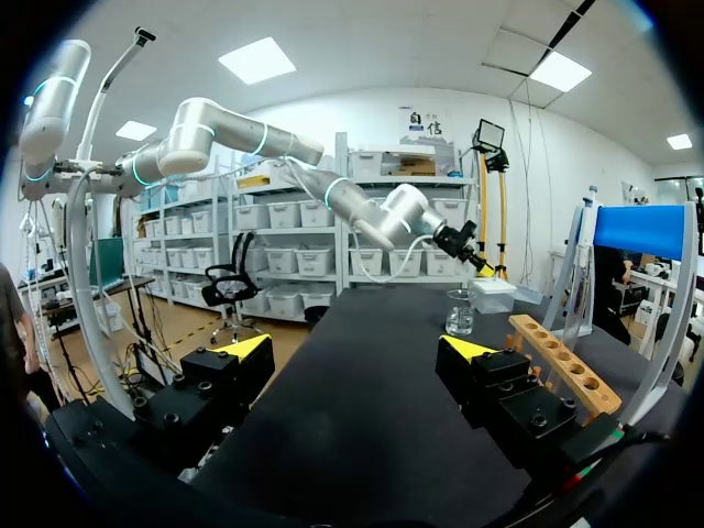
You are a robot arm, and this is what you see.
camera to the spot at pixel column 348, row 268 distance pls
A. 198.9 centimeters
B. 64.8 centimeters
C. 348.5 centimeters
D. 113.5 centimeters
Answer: A.
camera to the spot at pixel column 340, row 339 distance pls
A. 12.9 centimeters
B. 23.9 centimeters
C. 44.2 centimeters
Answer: C.
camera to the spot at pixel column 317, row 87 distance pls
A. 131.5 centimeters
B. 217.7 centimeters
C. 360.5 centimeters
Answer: B.
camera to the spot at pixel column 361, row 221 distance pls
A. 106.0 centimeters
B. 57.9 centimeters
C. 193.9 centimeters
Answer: B.
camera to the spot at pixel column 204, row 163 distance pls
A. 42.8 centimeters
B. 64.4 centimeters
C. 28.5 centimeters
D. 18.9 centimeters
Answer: A.
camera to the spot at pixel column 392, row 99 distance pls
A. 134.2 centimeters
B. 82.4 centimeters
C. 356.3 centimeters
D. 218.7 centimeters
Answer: D.
